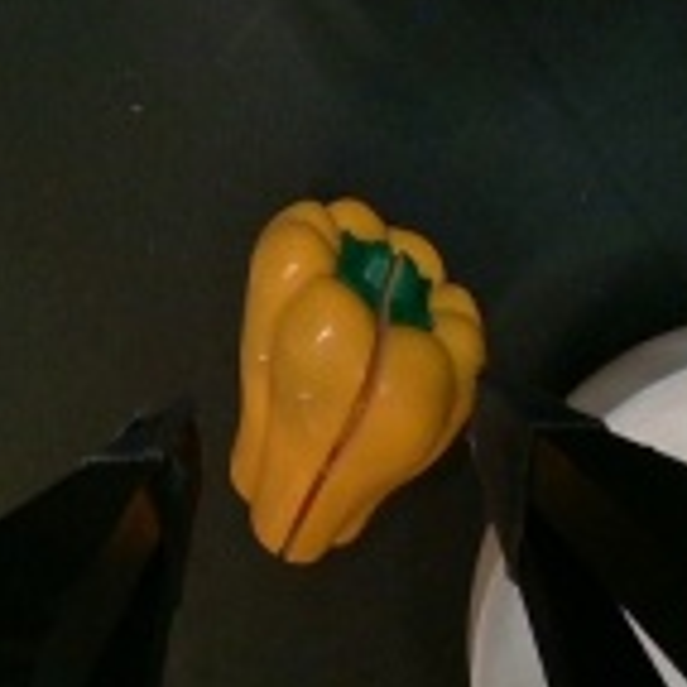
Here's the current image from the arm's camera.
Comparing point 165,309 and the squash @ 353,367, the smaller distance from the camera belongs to the squash @ 353,367.
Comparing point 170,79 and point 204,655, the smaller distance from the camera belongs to point 170,79.
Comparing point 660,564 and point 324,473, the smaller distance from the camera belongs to point 660,564.
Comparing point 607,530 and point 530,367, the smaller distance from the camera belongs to point 607,530.
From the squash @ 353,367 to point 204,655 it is 93 millimeters.
